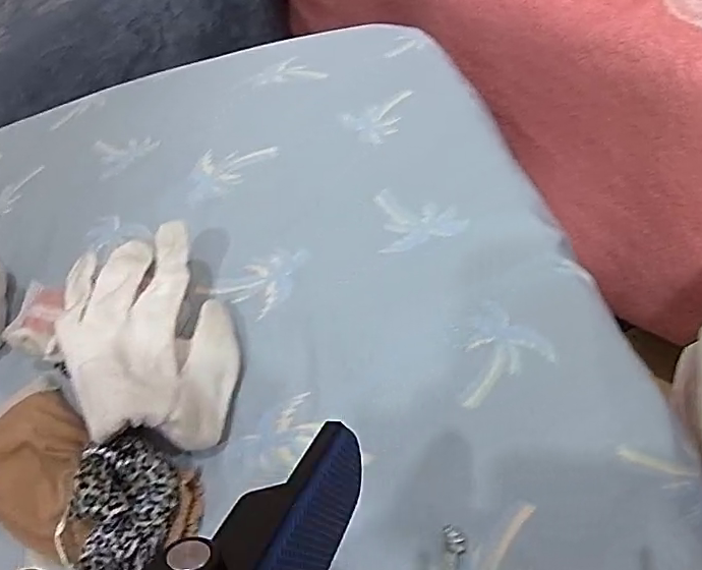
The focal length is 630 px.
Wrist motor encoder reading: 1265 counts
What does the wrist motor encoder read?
The wrist motor encoder reads 1265 counts.
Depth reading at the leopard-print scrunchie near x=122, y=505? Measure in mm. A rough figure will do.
about 217 mm
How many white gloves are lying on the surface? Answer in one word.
One
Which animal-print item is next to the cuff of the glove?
A leopard-print scrunchie is next to the cuff of the glove.
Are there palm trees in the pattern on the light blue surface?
Yes, there are.
